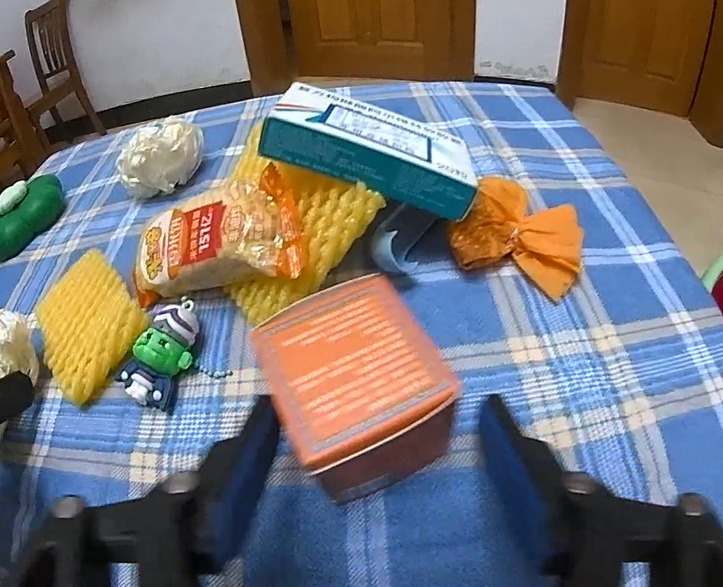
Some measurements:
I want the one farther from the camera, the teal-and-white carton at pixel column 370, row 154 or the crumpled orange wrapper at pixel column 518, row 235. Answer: The crumpled orange wrapper, by depth.
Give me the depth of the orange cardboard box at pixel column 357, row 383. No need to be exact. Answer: I'd estimate 11 cm.
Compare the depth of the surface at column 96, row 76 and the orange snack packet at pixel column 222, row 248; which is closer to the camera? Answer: The orange snack packet at pixel column 222, row 248.
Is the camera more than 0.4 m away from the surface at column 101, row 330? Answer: No
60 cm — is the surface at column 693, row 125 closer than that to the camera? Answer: No
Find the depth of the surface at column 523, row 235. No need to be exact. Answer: About 18 cm from the camera.
